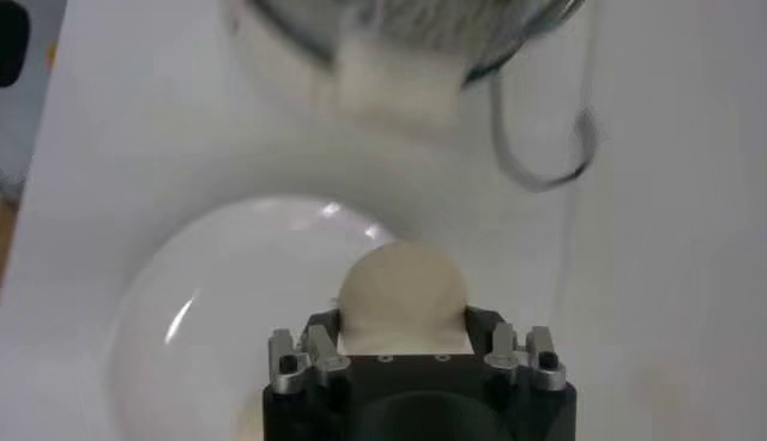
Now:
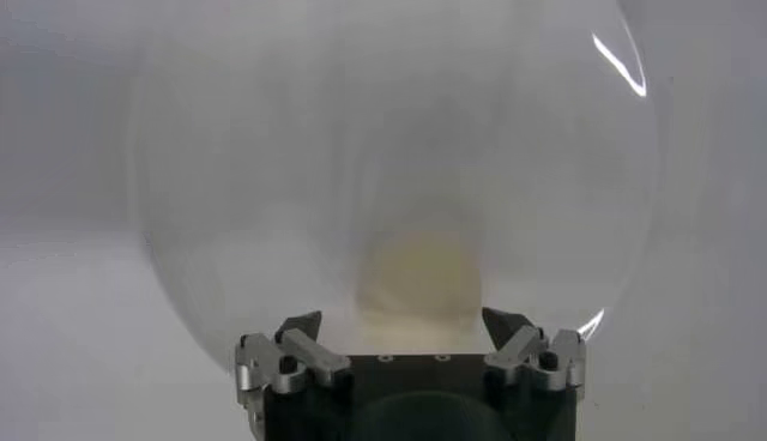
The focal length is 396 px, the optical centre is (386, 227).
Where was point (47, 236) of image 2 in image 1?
[46, 372]
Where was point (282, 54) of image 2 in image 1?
[217, 276]
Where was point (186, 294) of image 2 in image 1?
[128, 415]
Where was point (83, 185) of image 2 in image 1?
[79, 342]
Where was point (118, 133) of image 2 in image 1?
[108, 312]
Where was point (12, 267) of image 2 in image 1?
[17, 391]
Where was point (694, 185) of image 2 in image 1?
hidden
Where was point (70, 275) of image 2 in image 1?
[54, 397]
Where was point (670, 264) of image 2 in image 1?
hidden
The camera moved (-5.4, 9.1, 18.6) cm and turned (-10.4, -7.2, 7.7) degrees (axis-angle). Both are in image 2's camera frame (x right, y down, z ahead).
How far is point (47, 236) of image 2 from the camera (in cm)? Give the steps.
In image 1: (46, 372)
Lens distortion: small
With the camera's turn undone = (46, 372) rotated by (10.4, 7.2, -7.7) degrees = (153, 321)
Shift in x = 153 - 47 = 106 px
Pixels from centre = 153 - 386 = -233 px
Depth = (focal length * move right - pixels from centre * move ahead) / shift = (396 * (-5.4) - (-233) * 18.6) / 106 = (-2138.4 - (-4333.8)) / 106 = 2195.4 / 106 = 20.7 cm
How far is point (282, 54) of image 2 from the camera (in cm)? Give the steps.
In image 1: (217, 276)
Lens distortion: small
With the camera's turn undone = (217, 276) rotated by (10.4, 7.2, -7.7) degrees = (277, 221)
Shift in y = 221 - 54 = 167 px
Pixels from centre = 221 - 227 = -6 px
Depth = (focal length * move down - pixels from centre * move ahead) / shift = (396 * 9.1 - (-6) * 18.6) / 167 = (3603.6 - (-111.6)) / 167 = 3715.2 / 167 = 22.2 cm
